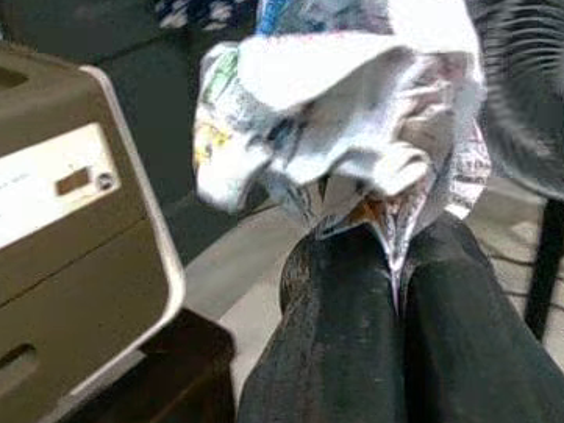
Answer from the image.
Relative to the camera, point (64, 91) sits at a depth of seventeen inches.
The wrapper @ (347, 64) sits three inches from the camera.
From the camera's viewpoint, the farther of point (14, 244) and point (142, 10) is point (142, 10).
